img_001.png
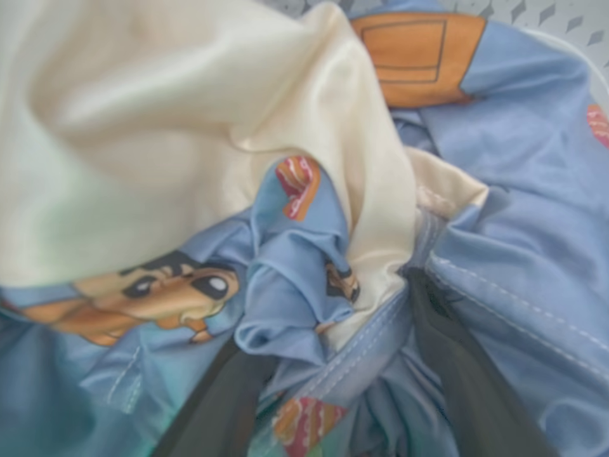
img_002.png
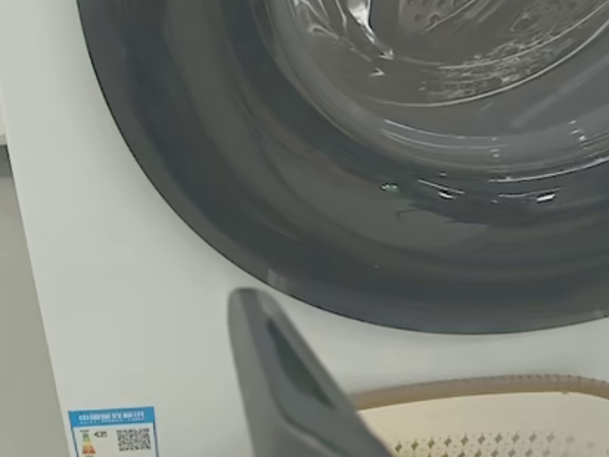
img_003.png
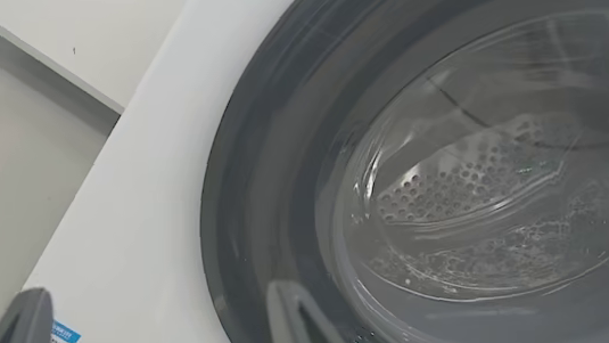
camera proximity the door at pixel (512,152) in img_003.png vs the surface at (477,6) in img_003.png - The surface at (477,6) in img_003.png
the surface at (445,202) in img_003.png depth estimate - 52.0 cm
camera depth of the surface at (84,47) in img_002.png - 37.8 cm
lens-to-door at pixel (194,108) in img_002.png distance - 39.9 cm
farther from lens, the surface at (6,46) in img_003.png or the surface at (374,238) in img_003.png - The surface at (6,46) in img_003.png
